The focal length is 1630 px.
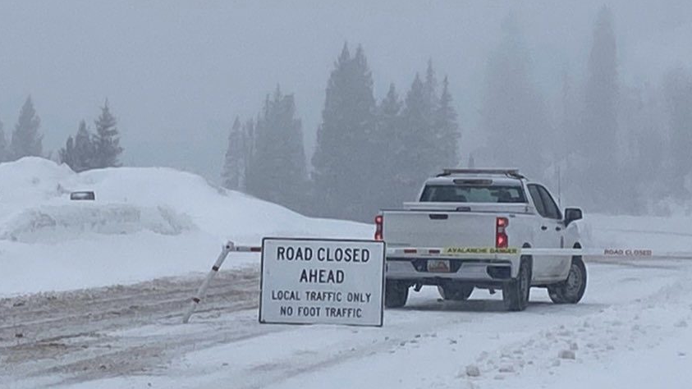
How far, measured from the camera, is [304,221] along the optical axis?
2058 inches

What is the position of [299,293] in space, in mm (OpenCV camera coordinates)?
(-507, 1074, 17623)

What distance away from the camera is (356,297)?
17498 millimetres

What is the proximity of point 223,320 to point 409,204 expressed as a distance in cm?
356

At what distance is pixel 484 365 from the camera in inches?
575

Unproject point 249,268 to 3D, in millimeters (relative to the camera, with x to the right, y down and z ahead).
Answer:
(-1870, 1446, 31600)

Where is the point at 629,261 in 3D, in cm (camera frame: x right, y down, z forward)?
(617, 147, 3582)

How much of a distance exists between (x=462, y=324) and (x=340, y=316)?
3106 millimetres

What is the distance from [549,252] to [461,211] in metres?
1.85

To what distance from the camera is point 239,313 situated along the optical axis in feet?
69.8

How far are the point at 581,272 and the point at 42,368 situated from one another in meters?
12.0

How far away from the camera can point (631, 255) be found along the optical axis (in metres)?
20.5

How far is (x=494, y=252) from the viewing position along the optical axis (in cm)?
2151

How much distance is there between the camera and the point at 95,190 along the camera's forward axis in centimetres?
6781

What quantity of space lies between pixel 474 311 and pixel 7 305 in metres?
6.38

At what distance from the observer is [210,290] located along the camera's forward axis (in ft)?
82.5

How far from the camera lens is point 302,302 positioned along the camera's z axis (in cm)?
1764
